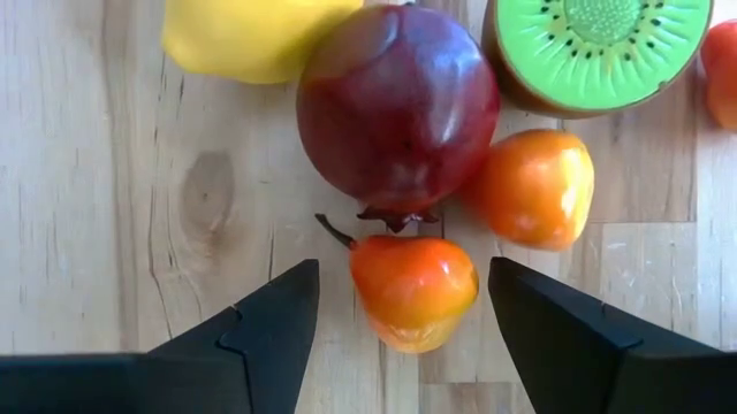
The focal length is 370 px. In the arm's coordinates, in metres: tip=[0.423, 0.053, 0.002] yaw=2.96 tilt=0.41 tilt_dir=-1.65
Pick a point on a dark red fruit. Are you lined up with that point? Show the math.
Dark red fruit: at (397, 109)
Spot straight below the gripper: (412, 270)
Gap right in the image ~ -0.005 m
Gap up in the image ~ 0.037 m
Image right, in the arm's axes = (cos(yaw), sin(yaw)) = (cos(2.96), sin(2.96)) = (-0.984, 0.181)
Image up, in the arm's axes = (-sin(yaw), cos(yaw)) = (-0.181, -0.984)
Move = gap right * image right + gap up * image up = -0.005 * (-0.984, 0.181) + 0.037 * (-0.181, -0.984) = (-0.002, -0.037) m
Target = tip + move = (0.423, 0.053) + (-0.002, -0.037) = (0.421, 0.016) m
Distance to move = sqrt((-0.002)**2 + (-0.037)**2) = 0.037 m
Lined up (within 0.02 m)? 0.037 >= 0.02, so no
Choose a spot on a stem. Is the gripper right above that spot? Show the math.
Stem: at (335, 231)
Spot straight below the gripper: (412, 270)
Gap right in the image ~ -0.024 m
Gap up in the image ~ 0.012 m
Image right, in the arm's axes = (cos(yaw), sin(yaw)) = (cos(2.96), sin(2.96)) = (-0.984, 0.181)
Image up, in the arm's axes = (-sin(yaw), cos(yaw)) = (-0.181, -0.984)
Move = gap right * image right + gap up * image up = -0.024 * (-0.984, 0.181) + 0.012 * (-0.181, -0.984) = (0.021, -0.016) m
Target = tip + move = (0.423, 0.053) + (0.021, -0.016) = (0.444, 0.037) m
Distance to move = sqrt(0.021**2 + (-0.016)**2) = 0.026 m
Lined up (within 0.02 m)? 0.026 >= 0.02, so no
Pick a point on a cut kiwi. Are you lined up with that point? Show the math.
Cut kiwi: at (599, 52)
Spot straight below the gripper: (412, 270)
Gap right in the image ~ 0.041 m
Gap up in the image ~ 0.053 m
Image right, in the arm's axes = (cos(yaw), sin(yaw)) = (cos(2.96), sin(2.96)) = (-0.984, 0.181)
Image up, in the arm's axes = (-sin(yaw), cos(yaw)) = (-0.181, -0.984)
Move = gap right * image right + gap up * image up = 0.041 * (-0.984, 0.181) + 0.053 * (-0.181, -0.984) = (-0.050, -0.045) m
Target = tip + move = (0.423, 0.053) + (-0.050, -0.045) = (0.373, 0.008) m
Distance to move = sqrt((-0.050)**2 + (-0.045)**2) = 0.067 m
Lined up (within 0.02 m)? 0.067 >= 0.02, so no
